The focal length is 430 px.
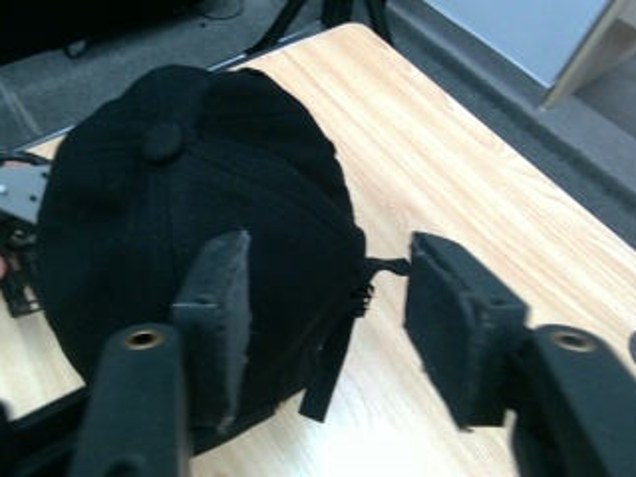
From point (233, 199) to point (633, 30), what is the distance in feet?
5.791

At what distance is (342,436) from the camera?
1.154ft

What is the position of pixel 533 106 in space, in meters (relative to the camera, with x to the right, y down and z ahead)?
(0.721, -0.444, 1.489)

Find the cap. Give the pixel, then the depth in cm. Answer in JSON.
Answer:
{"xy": [189, 199], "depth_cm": 15.6}

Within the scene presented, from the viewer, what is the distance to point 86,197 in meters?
0.165

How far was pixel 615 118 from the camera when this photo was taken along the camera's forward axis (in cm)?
149.2

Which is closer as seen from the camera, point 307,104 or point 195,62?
point 307,104

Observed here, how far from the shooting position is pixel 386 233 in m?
0.456

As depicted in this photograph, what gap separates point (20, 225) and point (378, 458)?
33.4 centimetres

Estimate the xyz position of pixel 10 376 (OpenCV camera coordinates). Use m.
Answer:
(-0.259, 0.117, 0.346)

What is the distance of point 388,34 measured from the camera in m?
1.439

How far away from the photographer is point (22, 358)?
355 mm

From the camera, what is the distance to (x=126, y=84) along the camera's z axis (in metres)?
1.412

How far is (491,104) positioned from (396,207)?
4.019 ft

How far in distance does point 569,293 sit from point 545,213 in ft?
0.313

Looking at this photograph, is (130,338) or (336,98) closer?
(130,338)

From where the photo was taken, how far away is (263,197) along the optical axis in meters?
0.166

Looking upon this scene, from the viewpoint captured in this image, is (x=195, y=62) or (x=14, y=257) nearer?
(x=14, y=257)
